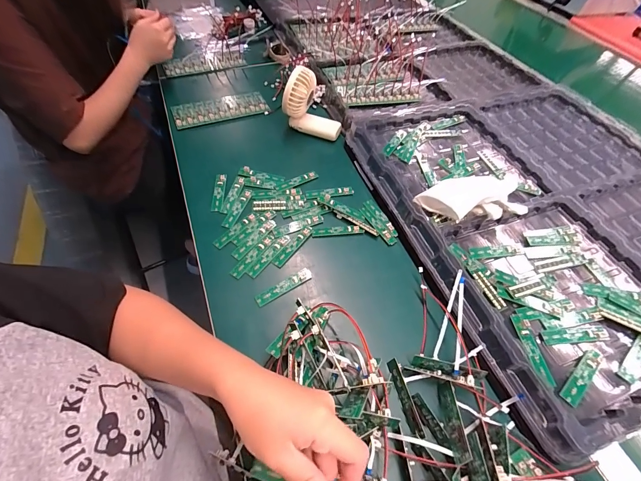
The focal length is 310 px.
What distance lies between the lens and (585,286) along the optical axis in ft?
1.406

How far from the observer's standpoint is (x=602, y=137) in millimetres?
636

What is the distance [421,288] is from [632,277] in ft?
1.007

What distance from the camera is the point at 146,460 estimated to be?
225mm

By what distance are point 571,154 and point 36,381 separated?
0.832 m

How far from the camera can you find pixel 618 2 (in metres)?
1.113

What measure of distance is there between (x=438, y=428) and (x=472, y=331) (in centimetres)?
12.1

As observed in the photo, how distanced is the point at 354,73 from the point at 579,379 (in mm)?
715

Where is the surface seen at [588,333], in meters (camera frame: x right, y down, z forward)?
(0.337, 0.117, 0.385)

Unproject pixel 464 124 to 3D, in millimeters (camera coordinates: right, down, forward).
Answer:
(297, -239, 631)

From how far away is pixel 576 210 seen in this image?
0.491 m

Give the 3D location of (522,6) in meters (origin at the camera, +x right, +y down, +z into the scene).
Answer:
(0.814, -0.946, 1.238)

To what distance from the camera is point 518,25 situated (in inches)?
50.15

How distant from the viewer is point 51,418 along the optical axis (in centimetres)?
19.5

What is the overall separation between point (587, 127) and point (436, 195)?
474mm

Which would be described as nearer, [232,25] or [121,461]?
[121,461]

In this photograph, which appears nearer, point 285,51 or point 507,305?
point 507,305

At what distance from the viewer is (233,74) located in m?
0.746

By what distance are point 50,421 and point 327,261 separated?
33.5cm

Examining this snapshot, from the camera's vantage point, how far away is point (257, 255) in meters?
0.457

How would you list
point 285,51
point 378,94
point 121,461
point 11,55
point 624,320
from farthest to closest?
1. point 285,51
2. point 378,94
3. point 11,55
4. point 624,320
5. point 121,461

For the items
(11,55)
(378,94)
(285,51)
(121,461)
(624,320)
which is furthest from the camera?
(285,51)

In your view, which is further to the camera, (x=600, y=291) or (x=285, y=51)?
(x=285, y=51)
